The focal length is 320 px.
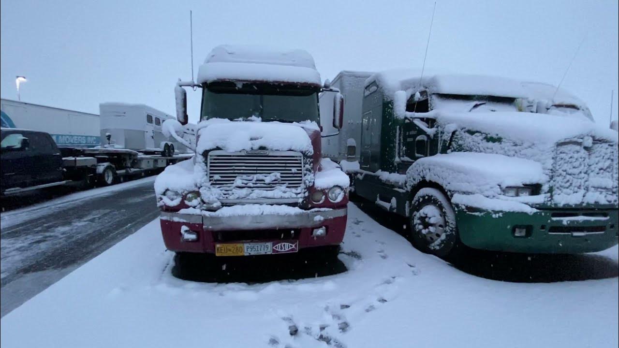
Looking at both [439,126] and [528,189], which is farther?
[439,126]

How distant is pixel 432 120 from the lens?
16.8ft

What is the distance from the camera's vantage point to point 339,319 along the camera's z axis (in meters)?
3.00

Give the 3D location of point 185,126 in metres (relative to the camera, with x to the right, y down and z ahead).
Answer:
(-1.91, -0.73, 4.87)

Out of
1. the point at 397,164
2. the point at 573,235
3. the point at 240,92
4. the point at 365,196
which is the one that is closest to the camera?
the point at 573,235

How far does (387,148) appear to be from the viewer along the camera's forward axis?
6277mm

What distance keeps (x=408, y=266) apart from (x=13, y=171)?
158 inches

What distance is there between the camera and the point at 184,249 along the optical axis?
3.64 m

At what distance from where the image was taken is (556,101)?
5625 mm

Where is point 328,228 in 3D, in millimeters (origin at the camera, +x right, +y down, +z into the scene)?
(235, 674, 3871)

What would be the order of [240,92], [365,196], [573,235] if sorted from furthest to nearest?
1. [365,196]
2. [240,92]
3. [573,235]

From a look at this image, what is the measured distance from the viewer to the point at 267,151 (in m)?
3.84

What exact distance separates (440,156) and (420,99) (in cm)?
136

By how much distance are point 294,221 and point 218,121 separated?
1979mm

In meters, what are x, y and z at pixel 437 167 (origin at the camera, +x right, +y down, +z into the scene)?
(1.82, -0.09, 4.48)

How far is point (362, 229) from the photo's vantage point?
19.8 ft

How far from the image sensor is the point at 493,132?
4.14 m

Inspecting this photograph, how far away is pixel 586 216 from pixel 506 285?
1.23 m

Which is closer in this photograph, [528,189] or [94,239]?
[528,189]

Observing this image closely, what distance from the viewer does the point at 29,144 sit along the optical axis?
2203 mm

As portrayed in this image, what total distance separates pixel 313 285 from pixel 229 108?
111 inches

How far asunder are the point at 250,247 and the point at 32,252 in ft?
6.80
